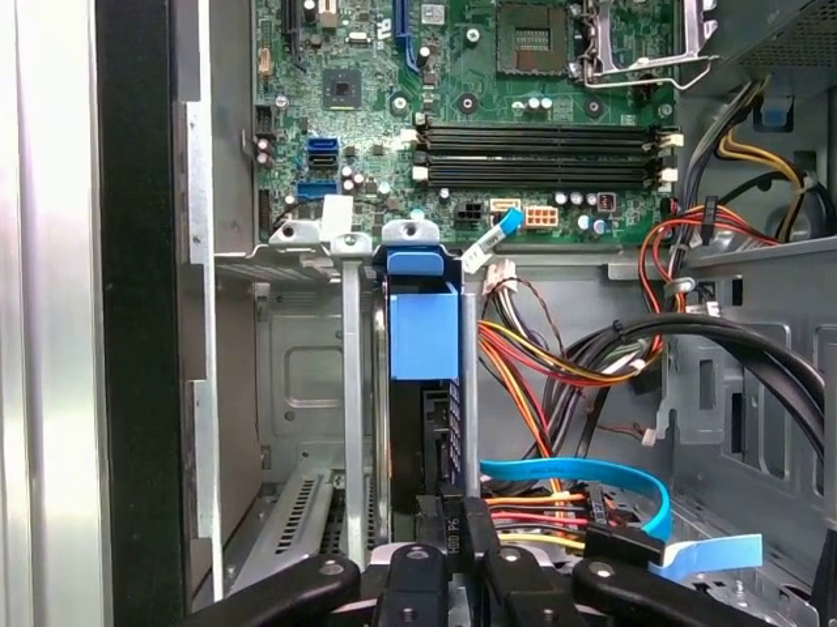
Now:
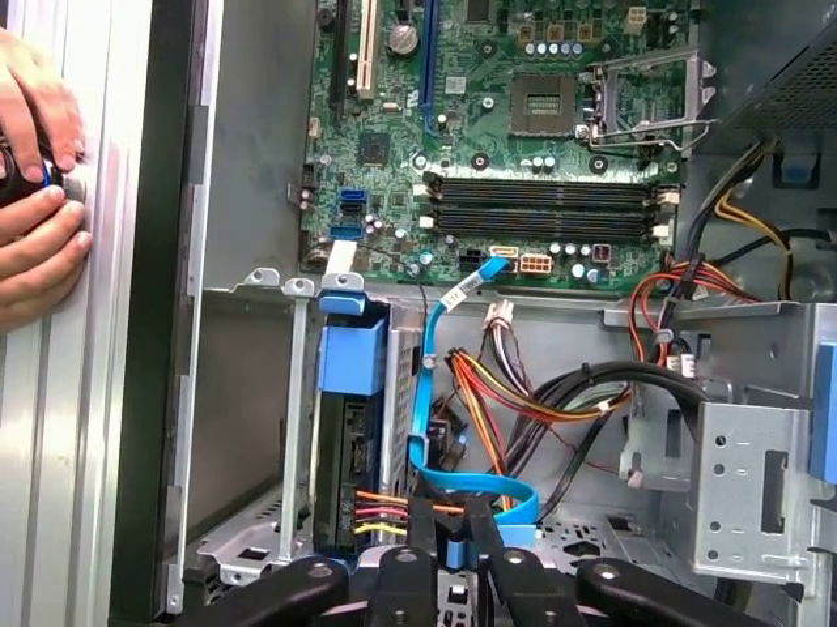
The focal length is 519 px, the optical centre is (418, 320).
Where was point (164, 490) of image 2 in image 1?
[187, 547]
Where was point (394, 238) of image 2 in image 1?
[375, 195]
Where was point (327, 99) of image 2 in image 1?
[277, 27]
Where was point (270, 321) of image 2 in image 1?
[233, 303]
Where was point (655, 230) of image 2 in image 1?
[663, 174]
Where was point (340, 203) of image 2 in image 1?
[306, 154]
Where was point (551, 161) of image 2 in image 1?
[547, 102]
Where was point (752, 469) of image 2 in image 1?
out of view
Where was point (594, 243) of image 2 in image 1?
[598, 192]
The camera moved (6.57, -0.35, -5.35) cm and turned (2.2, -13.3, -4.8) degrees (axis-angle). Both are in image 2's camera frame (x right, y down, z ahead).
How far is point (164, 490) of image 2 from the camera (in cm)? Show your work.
In image 1: (187, 547)
Lens distortion: small
Without the rotation = (187, 547) rotated by (-2.2, 13.3, 4.8) degrees = (300, 539)
Disparity in x = 300 − 164 = 136 px
Pixels from centre = 300 − 418 = -118 px
Depth = (focal length × move right − pixels from centre × move ahead) ÷ disparity = (519 × 6.57 − (-118) × (-5.35)) ÷ 136 = (3409.83 − 631.3) ÷ 136 = 2778.53 ÷ 136 = 20.4 cm
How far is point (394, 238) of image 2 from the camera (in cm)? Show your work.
In image 1: (375, 195)
Lens distortion: small
Without the rotation = (375, 195) rotated by (-2.2, 13.3, 4.8) degrees = (506, 217)
Disparity in x = 506 − 394 = 112 px
Pixels from centre = 506 − 418 = 88 px
Depth = (focal length × move right − pixels from centre × move ahead) ÷ disparity = (519 × 6.57 − 88 × (-5.35)) ÷ 112 = (3409.83 − (-470.8)) ÷ 112 = 3880.63 ÷ 112 = 34.6 cm
